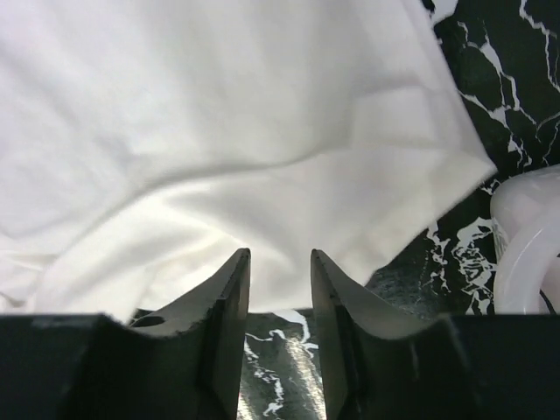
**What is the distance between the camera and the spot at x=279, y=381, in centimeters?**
28.9 centimeters

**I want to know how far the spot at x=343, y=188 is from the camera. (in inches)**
8.5 inches

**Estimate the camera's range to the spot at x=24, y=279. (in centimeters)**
27.6 centimeters

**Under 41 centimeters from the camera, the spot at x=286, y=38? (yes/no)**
yes

